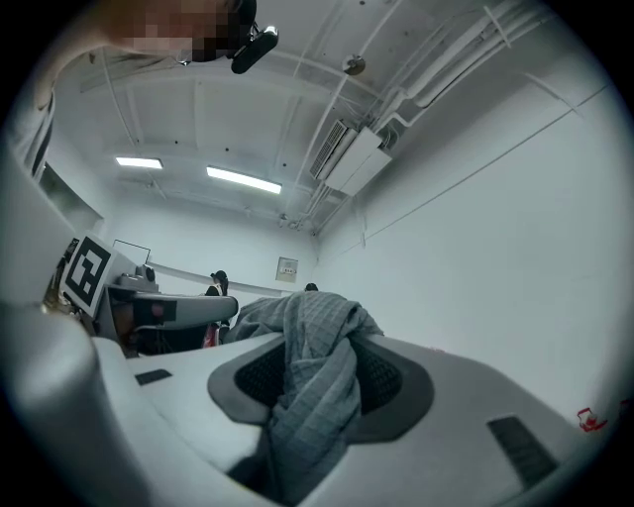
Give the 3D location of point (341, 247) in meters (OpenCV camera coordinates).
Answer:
(0.416, -0.162, 2.774)

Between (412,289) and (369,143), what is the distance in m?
1.683

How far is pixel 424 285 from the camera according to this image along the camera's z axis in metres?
1.166

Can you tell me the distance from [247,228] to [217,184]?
4.093 feet

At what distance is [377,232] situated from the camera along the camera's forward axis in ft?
6.313

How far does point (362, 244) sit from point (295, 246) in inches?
79.70

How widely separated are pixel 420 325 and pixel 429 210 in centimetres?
108.4

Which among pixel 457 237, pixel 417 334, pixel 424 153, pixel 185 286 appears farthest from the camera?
pixel 185 286

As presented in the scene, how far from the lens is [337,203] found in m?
3.007

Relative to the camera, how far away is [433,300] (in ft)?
3.459

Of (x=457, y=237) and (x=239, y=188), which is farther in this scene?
(x=239, y=188)

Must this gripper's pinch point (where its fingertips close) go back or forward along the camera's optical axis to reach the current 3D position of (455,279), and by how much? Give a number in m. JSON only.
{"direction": "forward", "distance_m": 0.812}

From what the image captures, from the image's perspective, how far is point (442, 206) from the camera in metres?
1.110

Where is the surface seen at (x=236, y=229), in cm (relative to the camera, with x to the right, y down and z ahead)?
(-200.3, -64.1, 332.2)

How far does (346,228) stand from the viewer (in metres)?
2.748

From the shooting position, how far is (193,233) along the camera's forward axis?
291.7 cm

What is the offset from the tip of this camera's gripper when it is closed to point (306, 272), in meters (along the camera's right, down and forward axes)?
(-0.304, 0.374, 3.580)

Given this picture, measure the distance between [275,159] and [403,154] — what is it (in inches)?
80.83

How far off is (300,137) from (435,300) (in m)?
2.740

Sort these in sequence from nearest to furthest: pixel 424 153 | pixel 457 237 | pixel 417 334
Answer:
1. pixel 457 237
2. pixel 417 334
3. pixel 424 153

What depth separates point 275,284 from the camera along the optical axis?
3.341 metres

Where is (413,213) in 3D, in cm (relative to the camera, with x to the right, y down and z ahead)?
(101.5, -45.6, 142.2)

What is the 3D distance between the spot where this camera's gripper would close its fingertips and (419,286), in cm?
146.8

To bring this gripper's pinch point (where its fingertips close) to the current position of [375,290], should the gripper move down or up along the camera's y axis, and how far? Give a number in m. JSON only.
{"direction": "down", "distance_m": 0.376}

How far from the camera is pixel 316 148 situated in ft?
6.999

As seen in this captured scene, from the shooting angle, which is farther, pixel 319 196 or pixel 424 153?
pixel 319 196
